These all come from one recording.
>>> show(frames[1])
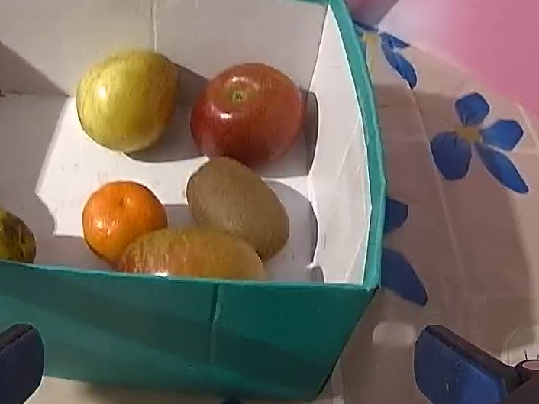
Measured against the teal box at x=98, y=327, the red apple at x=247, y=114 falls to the right in the image.
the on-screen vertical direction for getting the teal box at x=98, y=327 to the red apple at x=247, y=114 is up
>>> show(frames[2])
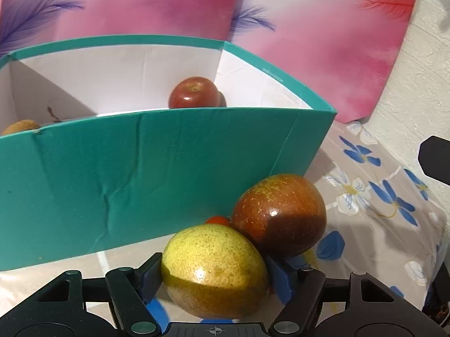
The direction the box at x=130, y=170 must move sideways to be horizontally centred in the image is right.
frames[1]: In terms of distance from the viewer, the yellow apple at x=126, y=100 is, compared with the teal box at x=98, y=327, farther.
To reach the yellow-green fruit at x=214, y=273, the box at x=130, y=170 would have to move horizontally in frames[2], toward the right.
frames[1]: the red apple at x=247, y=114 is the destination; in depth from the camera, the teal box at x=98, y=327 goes farther
